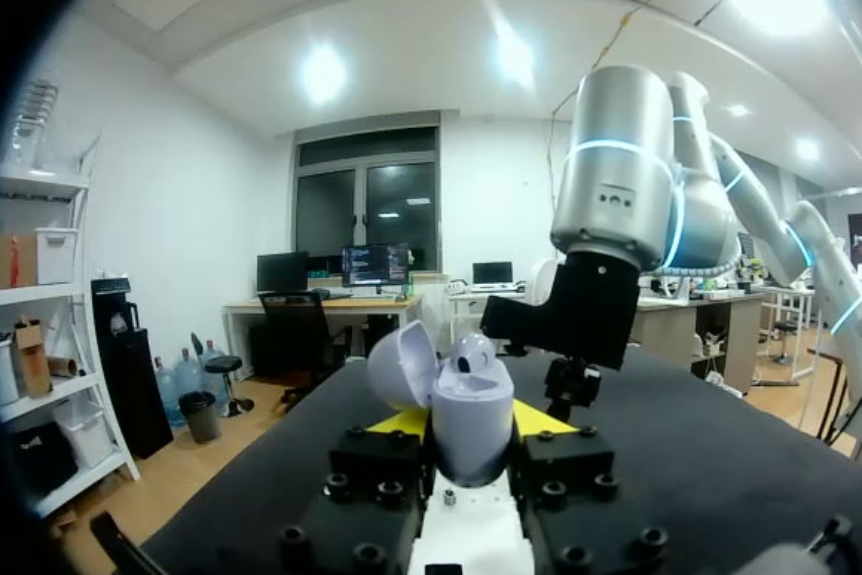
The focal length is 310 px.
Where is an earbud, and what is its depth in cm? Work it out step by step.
Pixel: (474, 351)
Endpoints: (455, 365), (491, 341)
Size in pixels = √((491 - 455)² + (365 - 341)²) = 43 px
Physical size ≈ 1.5 cm
Distance from the camera = focal length · physical size / size in pixels = 310 · 1.5 / 43 = 10.8 cm
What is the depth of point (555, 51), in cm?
171.7
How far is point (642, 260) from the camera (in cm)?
20.3
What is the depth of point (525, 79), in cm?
214.5
